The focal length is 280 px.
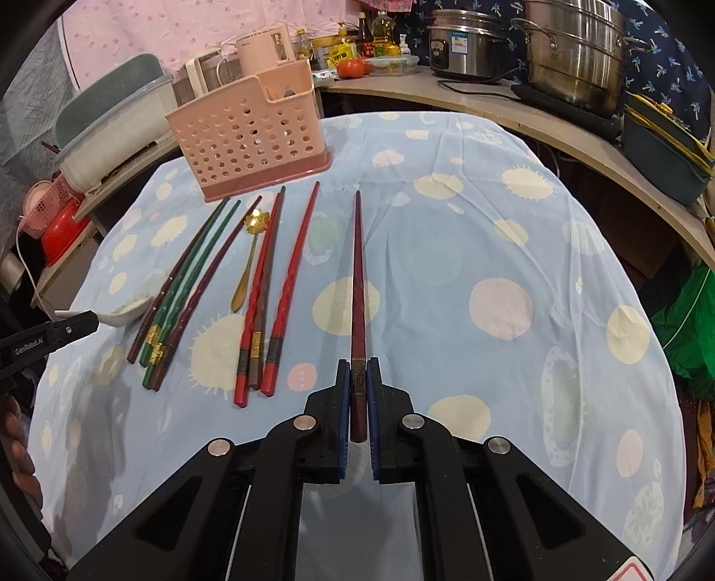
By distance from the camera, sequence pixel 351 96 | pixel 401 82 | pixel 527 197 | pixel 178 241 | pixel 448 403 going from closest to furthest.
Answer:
pixel 448 403 < pixel 527 197 < pixel 178 241 < pixel 401 82 < pixel 351 96

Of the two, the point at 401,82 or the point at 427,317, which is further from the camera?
the point at 401,82

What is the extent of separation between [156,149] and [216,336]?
63.0 cm

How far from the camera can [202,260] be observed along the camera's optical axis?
0.803 feet

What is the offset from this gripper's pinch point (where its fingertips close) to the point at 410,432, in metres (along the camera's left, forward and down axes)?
(-0.013, -0.060, 0.000)

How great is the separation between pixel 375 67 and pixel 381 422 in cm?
99.7

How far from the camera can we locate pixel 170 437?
0.464ft

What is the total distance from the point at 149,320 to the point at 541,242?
1.194 feet

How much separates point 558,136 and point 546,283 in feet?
1.206

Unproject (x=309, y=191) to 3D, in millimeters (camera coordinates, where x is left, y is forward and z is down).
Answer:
(56, 293, -123)

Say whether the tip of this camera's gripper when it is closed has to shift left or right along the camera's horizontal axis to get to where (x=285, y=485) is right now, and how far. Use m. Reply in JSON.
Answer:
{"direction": "left", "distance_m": 0.017}

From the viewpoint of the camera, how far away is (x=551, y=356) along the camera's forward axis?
0.466 ft

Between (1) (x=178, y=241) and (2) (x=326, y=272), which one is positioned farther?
(1) (x=178, y=241)

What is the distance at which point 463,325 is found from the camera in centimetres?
16.9

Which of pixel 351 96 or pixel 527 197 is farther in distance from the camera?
pixel 351 96

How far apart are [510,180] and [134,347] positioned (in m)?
0.420

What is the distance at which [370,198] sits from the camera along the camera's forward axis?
264 millimetres

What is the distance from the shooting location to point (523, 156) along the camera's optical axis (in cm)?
28.1

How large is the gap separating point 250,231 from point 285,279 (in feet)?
0.288

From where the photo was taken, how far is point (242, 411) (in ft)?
0.502

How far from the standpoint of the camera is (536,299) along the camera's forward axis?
0.553 feet

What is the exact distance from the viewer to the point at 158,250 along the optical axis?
11.02 inches

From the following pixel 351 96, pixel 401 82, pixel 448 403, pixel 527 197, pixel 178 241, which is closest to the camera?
pixel 448 403

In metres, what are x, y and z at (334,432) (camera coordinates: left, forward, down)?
(0.007, 0.072, 0.037)

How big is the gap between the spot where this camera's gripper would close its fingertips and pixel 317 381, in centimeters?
4.4

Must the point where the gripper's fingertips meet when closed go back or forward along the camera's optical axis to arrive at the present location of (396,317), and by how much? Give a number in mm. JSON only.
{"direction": "forward", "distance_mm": 51}

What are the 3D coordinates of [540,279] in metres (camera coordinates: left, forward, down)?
(-0.136, 0.177, -0.016)
